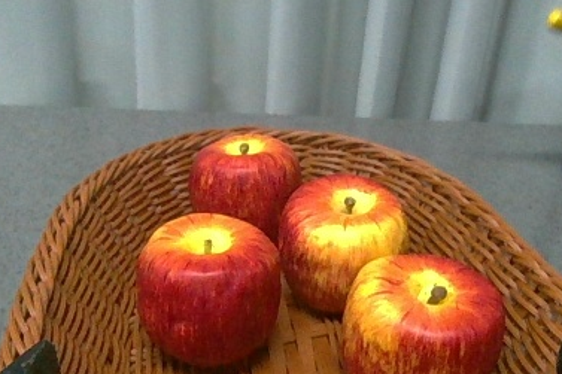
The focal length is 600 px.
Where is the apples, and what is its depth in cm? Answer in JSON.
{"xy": [209, 288], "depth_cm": 25.5}
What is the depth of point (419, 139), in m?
0.61
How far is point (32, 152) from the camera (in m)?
0.55
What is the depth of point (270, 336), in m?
0.32
